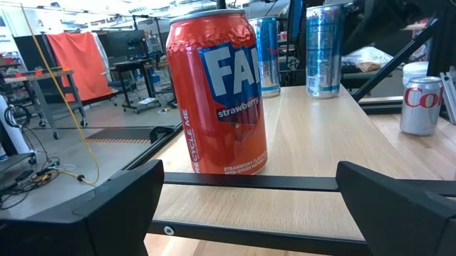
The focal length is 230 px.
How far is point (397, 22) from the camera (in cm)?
29.0
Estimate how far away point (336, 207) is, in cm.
14.5
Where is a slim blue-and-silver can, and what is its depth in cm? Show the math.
Location: (325, 16)
Edge pixels: (306, 51), (340, 51)
Span in pixels = 340 - 306 = 34 px
True span ≈ 5.1 cm
Depth = focal length × true span / span in pixels = 230 × 5.1 / 34 = 34.5 cm
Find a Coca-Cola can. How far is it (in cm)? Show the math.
Location: (423, 93)
Edge pixels: (417, 134), (426, 77)
Span in pixels = √((426 - 417)² + (134 - 77)²) = 58 px
True span ≈ 12.8 cm
Depth = focal length × true span / span in pixels = 230 × 12.8 / 58 = 50.8 cm
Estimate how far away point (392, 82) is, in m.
0.753
